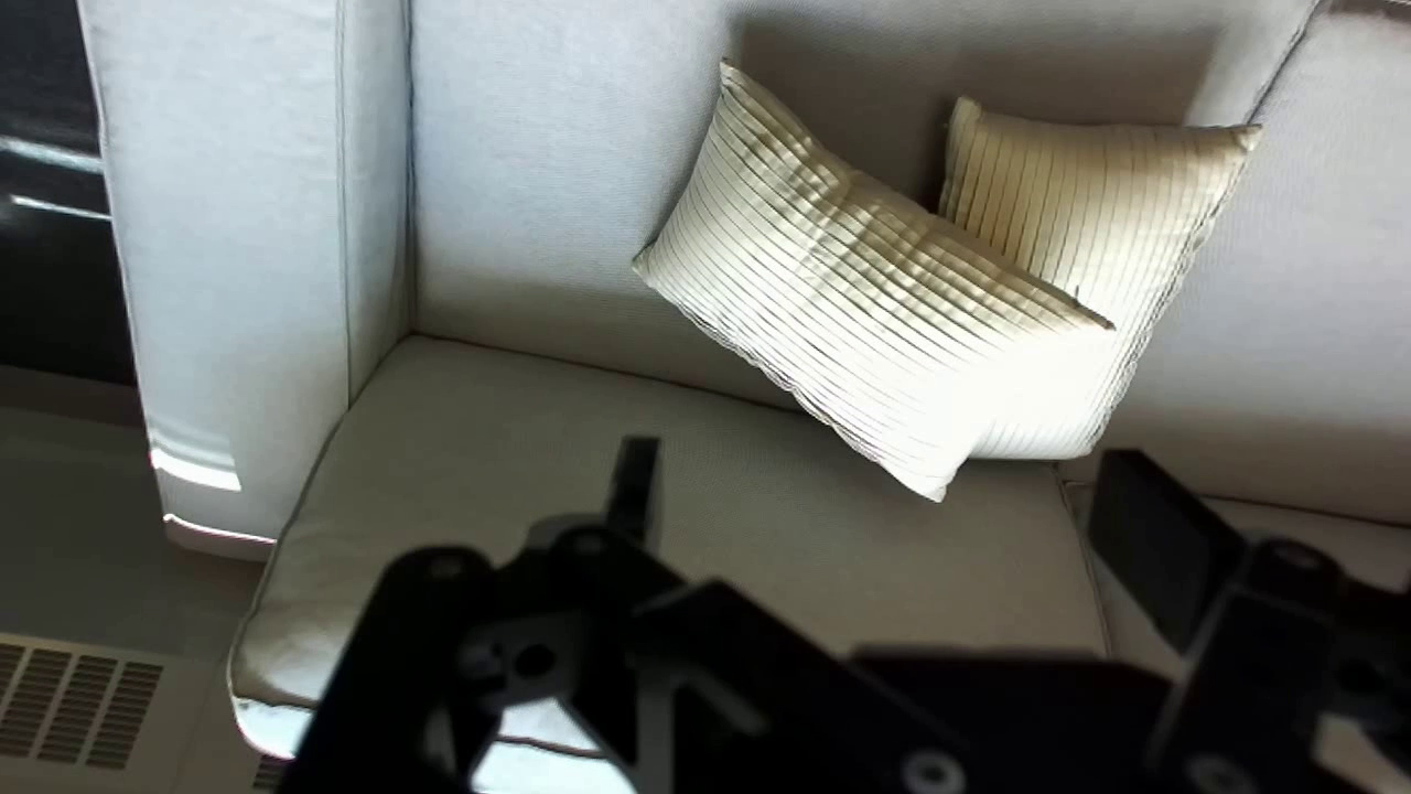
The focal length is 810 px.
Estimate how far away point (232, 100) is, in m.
0.734
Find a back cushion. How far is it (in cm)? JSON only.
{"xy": [560, 84], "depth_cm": 81.7}
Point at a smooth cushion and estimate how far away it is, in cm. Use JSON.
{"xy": [472, 448], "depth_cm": 89.9}
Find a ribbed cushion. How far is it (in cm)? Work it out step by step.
Position in the image: (860, 299)
Endpoints: (688, 185), (1002, 401)
Size in pixels = sqrt((1002 - 688)^2 + (401 - 185)^2) = 381 px
Actual size: about 37.3 cm
Depth = focal length * actual size / size in pixels = 810 * 37.3 / 381 = 79.3 cm
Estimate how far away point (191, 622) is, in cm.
101.2
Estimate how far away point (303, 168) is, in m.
0.764
